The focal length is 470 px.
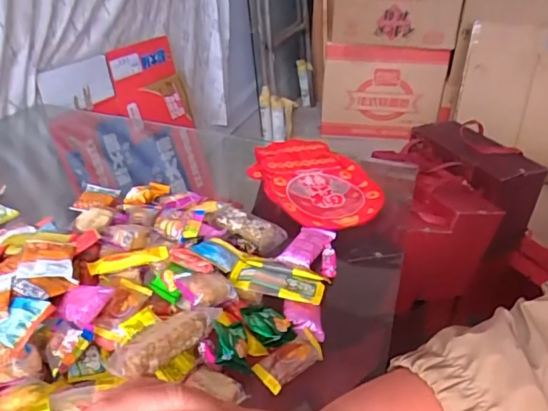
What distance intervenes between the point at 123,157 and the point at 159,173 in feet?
0.516

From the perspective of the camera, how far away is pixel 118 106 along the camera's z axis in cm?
117.0

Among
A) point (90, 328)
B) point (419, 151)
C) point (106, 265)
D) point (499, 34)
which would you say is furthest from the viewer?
point (499, 34)

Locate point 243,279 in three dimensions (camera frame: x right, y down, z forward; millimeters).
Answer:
(-32, 78, 499)

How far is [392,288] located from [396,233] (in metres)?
0.137

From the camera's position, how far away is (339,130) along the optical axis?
5.876 ft

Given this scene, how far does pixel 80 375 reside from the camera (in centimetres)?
40.6

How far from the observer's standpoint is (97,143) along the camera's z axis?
1.129 meters

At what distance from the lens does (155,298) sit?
482mm

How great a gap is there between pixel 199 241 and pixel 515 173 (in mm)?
622

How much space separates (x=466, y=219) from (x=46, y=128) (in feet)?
2.894

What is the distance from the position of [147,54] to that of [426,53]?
0.902 metres

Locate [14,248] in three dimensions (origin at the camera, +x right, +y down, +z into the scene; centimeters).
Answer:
(-28.9, 4.8, 52.5)

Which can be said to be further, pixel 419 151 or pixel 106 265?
pixel 419 151

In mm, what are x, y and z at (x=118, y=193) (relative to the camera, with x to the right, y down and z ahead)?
(-221, -17, 670)

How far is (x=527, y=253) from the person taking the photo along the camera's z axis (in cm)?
95.4

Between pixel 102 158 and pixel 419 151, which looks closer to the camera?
pixel 419 151

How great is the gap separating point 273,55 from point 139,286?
1.247 m

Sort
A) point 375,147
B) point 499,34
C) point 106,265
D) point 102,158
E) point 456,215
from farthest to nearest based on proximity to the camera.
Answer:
point 375,147
point 499,34
point 102,158
point 456,215
point 106,265

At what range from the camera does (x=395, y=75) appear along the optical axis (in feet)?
5.277

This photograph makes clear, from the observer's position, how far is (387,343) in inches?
33.29

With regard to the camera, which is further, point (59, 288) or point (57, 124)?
point (57, 124)

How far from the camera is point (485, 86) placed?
1470mm
